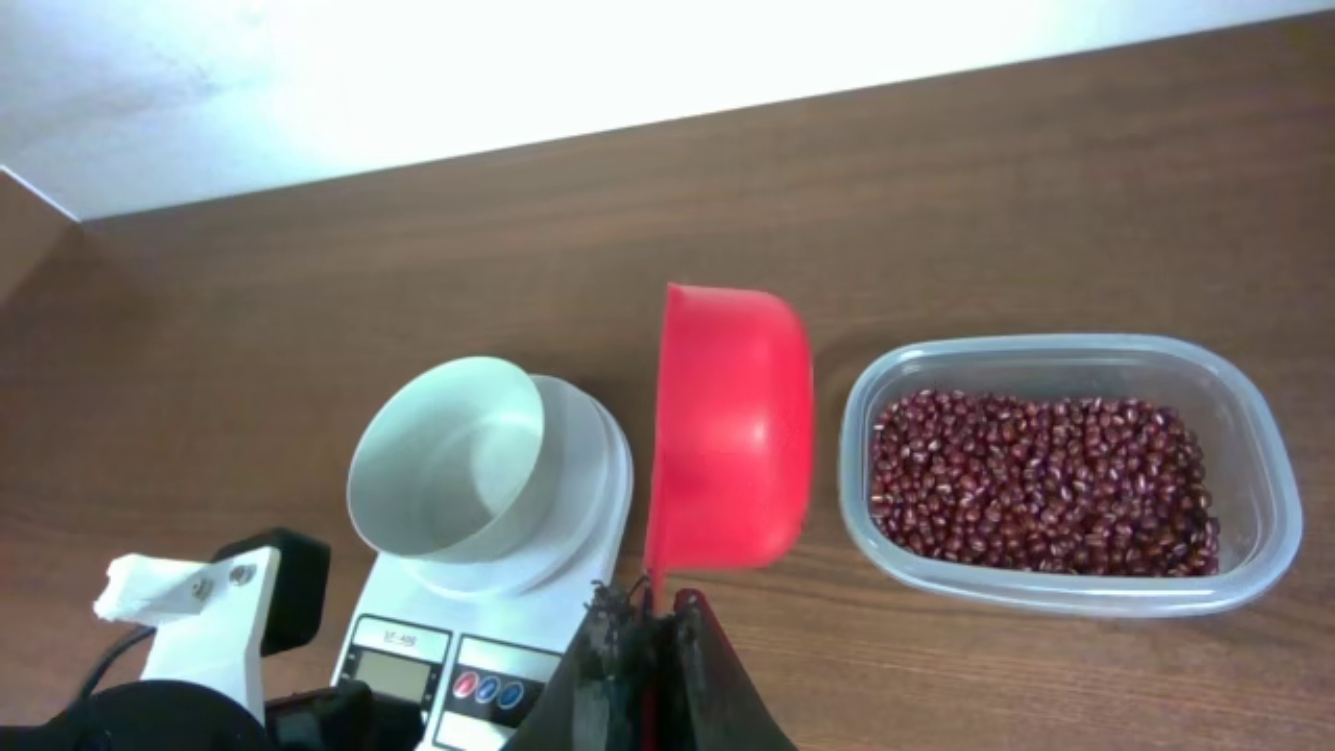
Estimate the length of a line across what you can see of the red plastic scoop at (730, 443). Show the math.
True size ≈ 2.4 cm
Edges: (656, 438), (812, 449)
Size in pixels = √((812 - 656)² + (449 - 438)²) = 156 px
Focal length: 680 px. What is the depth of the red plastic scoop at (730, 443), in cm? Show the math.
Depth = focal length · true size / size in pixels = 680 · 2.4 / 156 = 10.5 cm
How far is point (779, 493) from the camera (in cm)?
9.7
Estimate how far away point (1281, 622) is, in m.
0.28
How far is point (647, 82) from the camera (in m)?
0.59
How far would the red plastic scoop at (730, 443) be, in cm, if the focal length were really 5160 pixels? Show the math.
Depth = focal length · true size / size in pixels = 5160 · 2.4 / 156 = 79.4 cm
